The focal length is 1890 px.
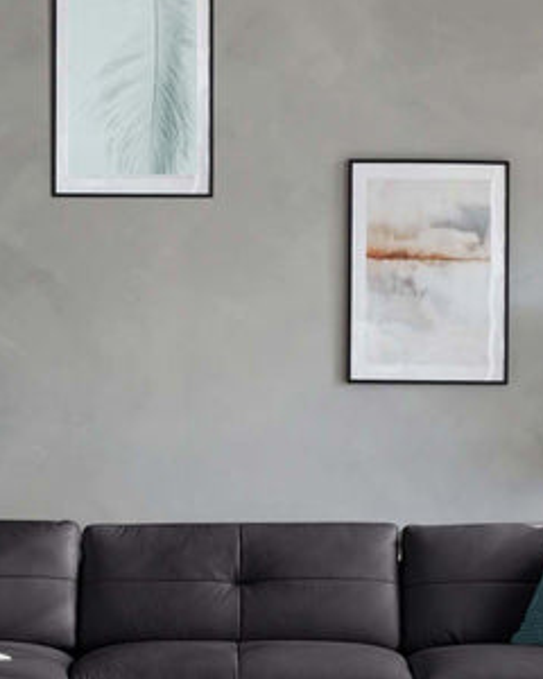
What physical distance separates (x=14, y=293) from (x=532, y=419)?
1.89 meters

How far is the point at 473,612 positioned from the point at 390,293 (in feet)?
4.59

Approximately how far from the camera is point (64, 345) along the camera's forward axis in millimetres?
6647

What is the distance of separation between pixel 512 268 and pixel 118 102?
1.51 m

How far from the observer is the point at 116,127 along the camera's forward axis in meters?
6.66

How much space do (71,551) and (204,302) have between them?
4.02ft

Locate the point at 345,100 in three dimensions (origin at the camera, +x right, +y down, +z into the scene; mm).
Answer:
(258, -839, 6704)

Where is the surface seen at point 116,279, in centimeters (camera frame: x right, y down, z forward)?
(-55, -21, 666)

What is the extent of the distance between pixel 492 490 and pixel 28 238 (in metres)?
1.87

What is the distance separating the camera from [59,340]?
6.65 m

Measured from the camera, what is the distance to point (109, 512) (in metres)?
6.66

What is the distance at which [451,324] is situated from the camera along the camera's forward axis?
6.70 m

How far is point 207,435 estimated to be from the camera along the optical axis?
6671 millimetres

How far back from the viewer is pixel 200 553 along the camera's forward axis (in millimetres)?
5817

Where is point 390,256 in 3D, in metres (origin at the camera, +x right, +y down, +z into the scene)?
(0.42, -0.29, 6.69)

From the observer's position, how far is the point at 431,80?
6.72 m

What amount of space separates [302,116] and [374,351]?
0.87 metres

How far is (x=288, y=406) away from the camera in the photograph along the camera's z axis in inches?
263
